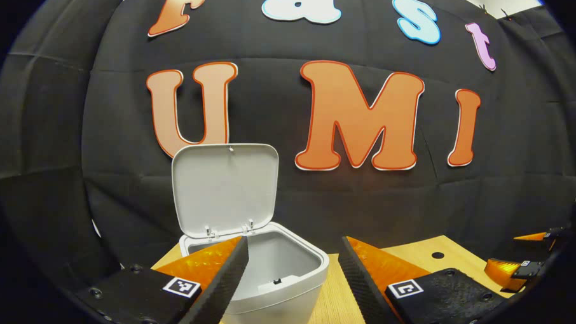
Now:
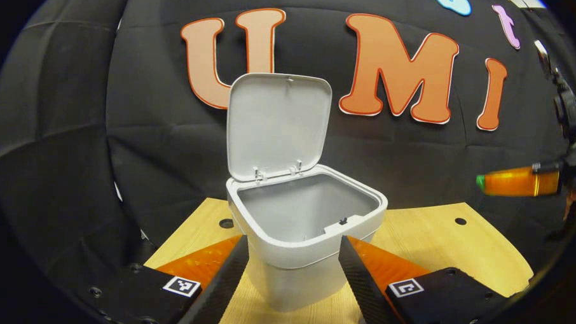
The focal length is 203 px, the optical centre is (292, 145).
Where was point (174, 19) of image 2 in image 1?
[141, 66]
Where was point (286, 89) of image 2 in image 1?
[229, 157]
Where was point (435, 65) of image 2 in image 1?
[397, 109]
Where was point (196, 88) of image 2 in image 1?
[160, 140]
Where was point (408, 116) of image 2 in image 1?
[369, 166]
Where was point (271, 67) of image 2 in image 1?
[225, 125]
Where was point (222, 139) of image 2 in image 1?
hidden
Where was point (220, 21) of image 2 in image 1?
[180, 74]
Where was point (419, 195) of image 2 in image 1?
[390, 237]
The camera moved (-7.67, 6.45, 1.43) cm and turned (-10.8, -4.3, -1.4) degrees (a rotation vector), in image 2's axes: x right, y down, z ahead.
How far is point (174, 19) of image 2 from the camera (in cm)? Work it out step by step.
Same point in image 1: (141, 66)
Lens distortion: too large to triangulate
Estimated depth: about 45.4 cm
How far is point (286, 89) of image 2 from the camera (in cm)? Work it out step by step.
Same point in image 1: (229, 157)
Lens distortion: too large to triangulate
Estimated depth: about 34.7 cm
